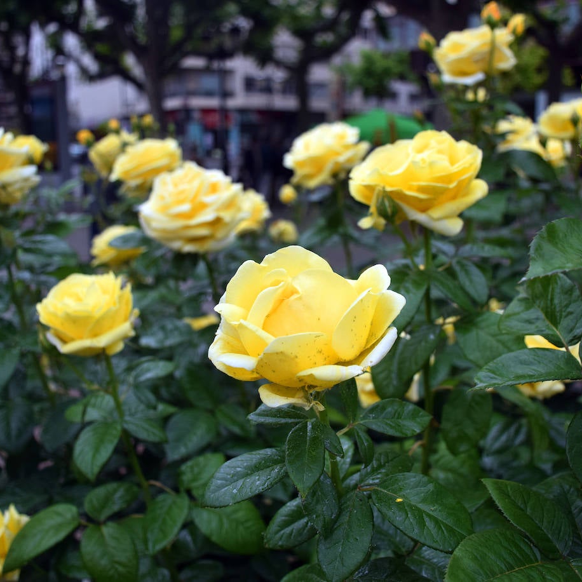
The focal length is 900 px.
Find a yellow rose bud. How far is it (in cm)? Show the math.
Pixel: (302, 324)
Edges: (213, 342), (401, 307)
Apparent size = √((401 − 213)² + (342 − 307)²) = 191 px
True size ≈ 10.3 cm
Distance from the camera = focal length × true size ÷ apparent size = 900 × 10.3 ÷ 191 = 48.5 cm
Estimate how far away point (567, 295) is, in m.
0.580
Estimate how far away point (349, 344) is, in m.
0.474
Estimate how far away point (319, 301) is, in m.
0.482
